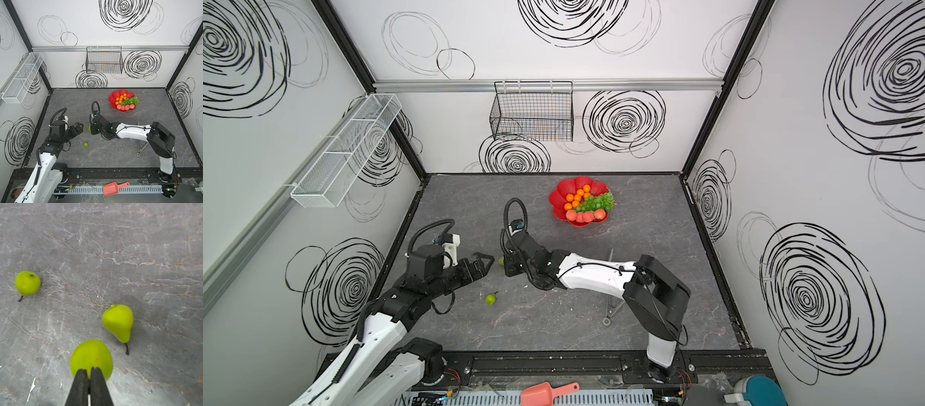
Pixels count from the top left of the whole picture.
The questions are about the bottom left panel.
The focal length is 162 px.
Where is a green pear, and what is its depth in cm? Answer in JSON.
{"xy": [91, 357], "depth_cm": 11.1}
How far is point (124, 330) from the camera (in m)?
0.15
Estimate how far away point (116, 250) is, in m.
0.20
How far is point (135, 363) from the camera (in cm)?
15.8
